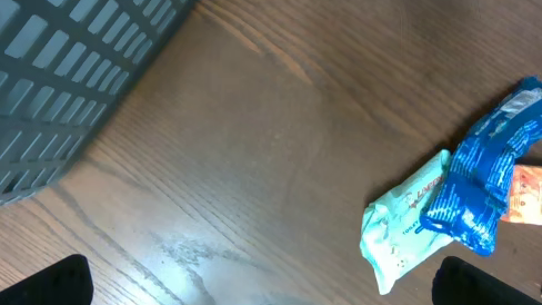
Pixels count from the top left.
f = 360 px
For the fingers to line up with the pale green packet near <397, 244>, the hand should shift 12.4 centimeters right.
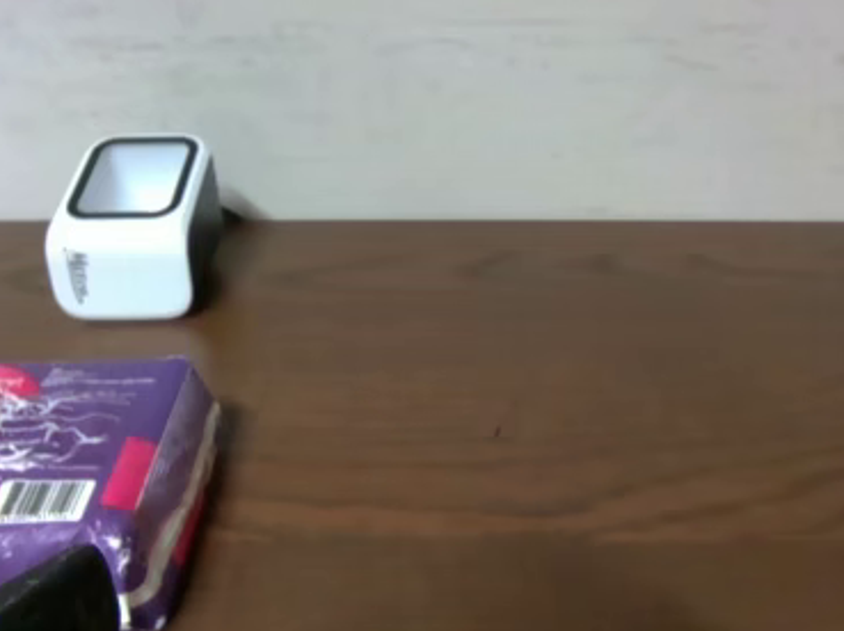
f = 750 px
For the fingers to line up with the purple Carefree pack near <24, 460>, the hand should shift 16.6 centimeters left.
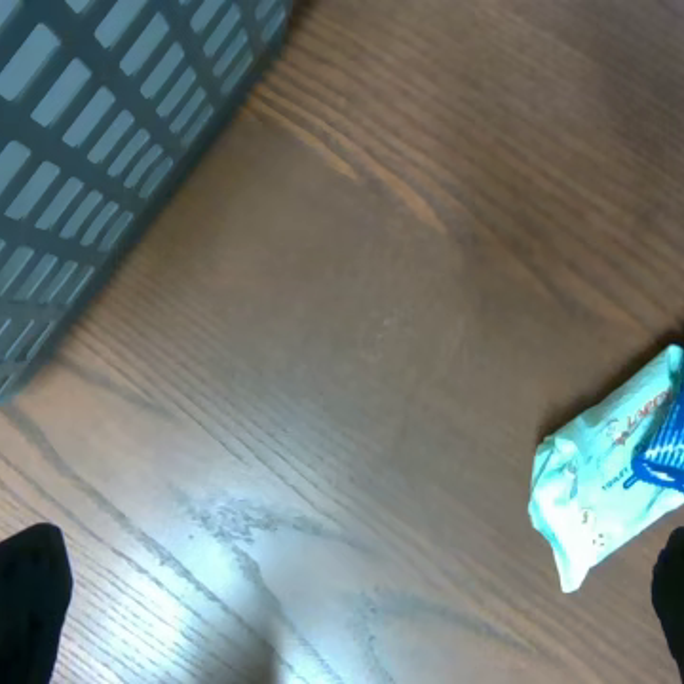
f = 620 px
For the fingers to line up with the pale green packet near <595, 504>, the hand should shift 12.6 centimeters right.
